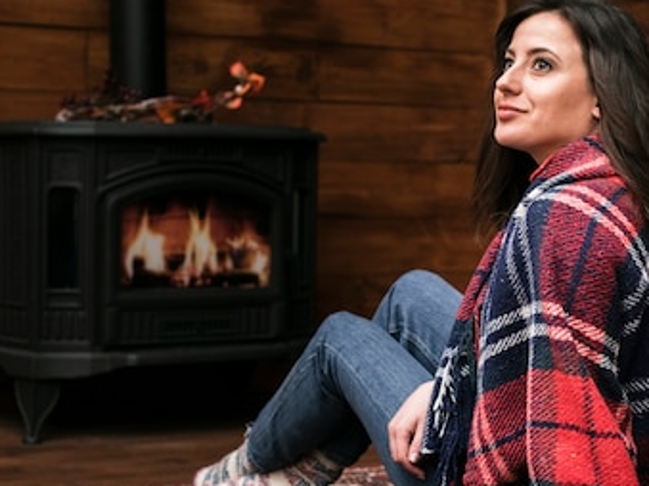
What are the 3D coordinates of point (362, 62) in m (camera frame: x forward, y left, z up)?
(4.35, -0.10, 0.48)

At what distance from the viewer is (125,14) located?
3834mm

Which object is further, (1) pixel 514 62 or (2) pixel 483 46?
(2) pixel 483 46

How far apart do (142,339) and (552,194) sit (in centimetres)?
183

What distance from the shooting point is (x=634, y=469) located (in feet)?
6.14

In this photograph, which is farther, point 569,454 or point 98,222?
point 98,222

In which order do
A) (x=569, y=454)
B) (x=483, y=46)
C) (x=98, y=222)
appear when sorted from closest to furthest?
1. (x=569, y=454)
2. (x=98, y=222)
3. (x=483, y=46)

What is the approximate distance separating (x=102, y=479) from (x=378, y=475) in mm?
523

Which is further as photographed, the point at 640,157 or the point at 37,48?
the point at 37,48

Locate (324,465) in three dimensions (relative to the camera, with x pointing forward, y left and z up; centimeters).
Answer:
(252, 0, -34)

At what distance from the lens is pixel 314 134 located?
3.81 meters

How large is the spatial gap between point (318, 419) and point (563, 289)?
2.08ft

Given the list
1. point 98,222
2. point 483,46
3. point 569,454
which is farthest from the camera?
point 483,46

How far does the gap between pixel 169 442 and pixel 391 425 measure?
5.15 feet

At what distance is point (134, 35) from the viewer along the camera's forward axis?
382 cm

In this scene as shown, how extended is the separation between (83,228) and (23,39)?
2.00ft

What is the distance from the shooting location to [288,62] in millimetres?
4240

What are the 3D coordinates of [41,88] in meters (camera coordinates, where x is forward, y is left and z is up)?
(3.91, 0.67, 0.36)

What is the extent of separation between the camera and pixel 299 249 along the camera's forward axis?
3.83 metres

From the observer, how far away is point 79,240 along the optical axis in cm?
354

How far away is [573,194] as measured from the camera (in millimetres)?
1899

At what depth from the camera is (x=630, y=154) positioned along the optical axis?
196cm

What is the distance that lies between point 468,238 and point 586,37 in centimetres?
259
